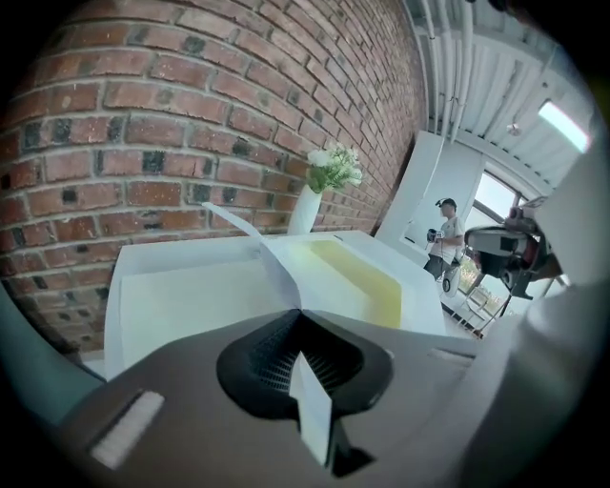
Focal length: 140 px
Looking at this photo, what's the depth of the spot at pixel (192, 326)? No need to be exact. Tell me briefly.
In camera coordinates, the spot at pixel (192, 326) has a depth of 15 cm.
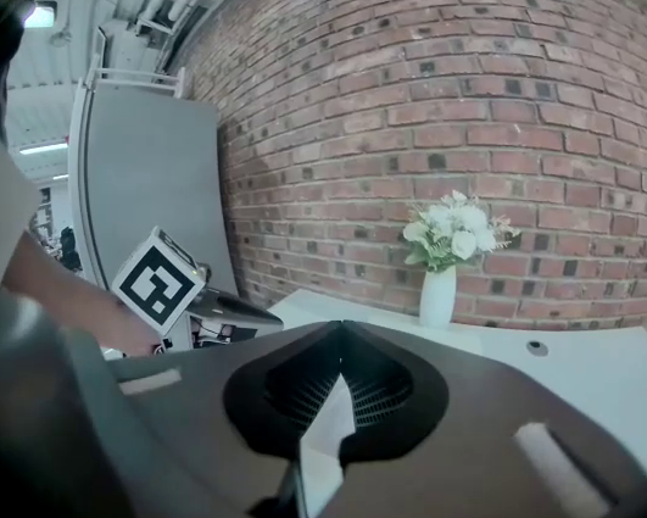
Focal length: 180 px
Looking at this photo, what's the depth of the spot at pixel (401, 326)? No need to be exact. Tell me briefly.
In camera coordinates, the spot at pixel (401, 326) has a depth of 38 cm.
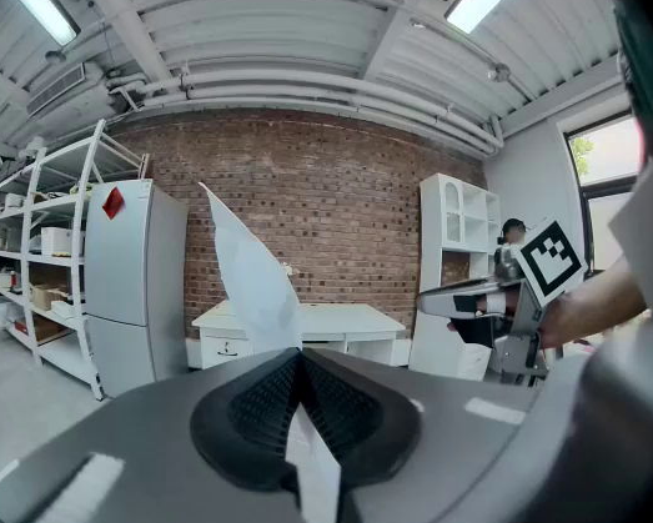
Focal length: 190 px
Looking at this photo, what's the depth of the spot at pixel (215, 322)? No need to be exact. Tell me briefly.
In camera coordinates, the spot at pixel (215, 322) has a depth of 89 cm.
